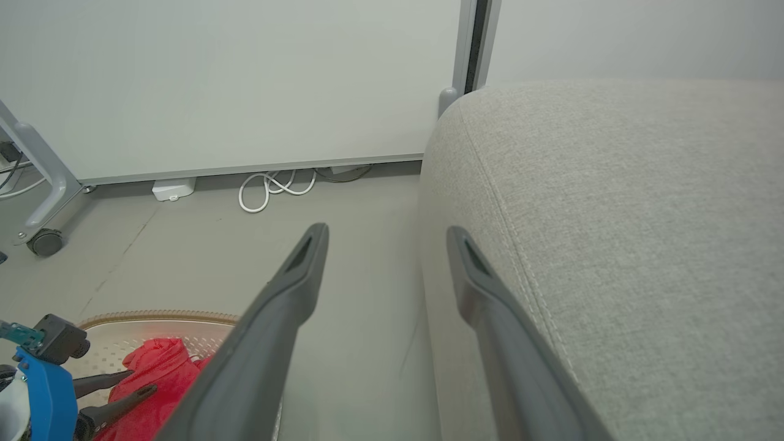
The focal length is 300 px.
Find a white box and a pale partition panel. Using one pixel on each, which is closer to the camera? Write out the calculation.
White box: pixel (173, 188), depth ≈ 76.3 cm
Pale partition panel: pixel (245, 79), depth ≈ 59.4 cm
Depths: 59.4 < 76.3
Answer: pale partition panel
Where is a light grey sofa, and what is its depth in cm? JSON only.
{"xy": [643, 214], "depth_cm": 18.2}
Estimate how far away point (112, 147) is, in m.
0.671
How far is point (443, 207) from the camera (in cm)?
30.7
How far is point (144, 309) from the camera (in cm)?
54.6
